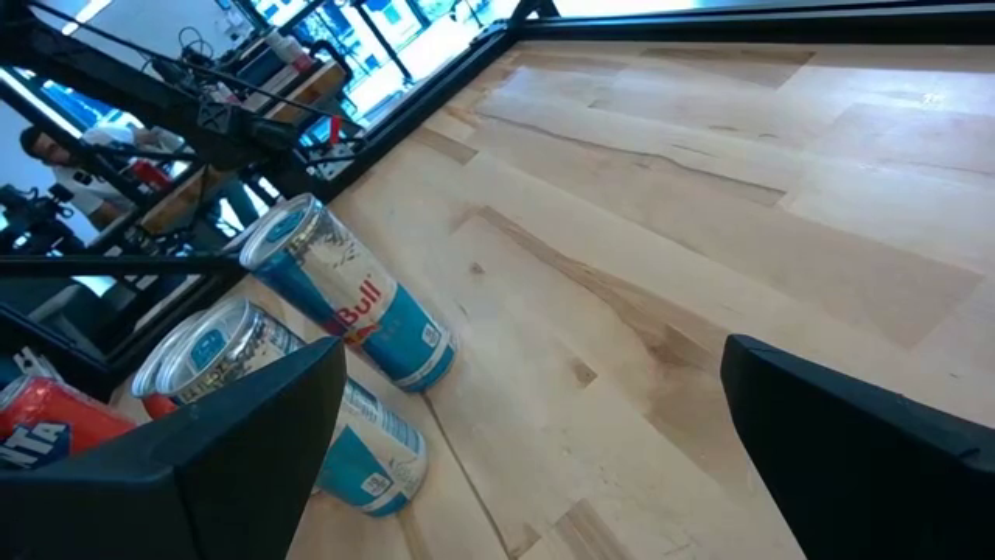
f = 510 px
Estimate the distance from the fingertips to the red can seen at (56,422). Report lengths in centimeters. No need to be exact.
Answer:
around 43 centimeters
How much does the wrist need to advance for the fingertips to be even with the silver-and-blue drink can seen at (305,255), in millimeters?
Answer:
around 148 millimeters
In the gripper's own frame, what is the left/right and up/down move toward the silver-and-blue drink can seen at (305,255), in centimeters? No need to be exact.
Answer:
left: 11 centimeters and down: 2 centimeters
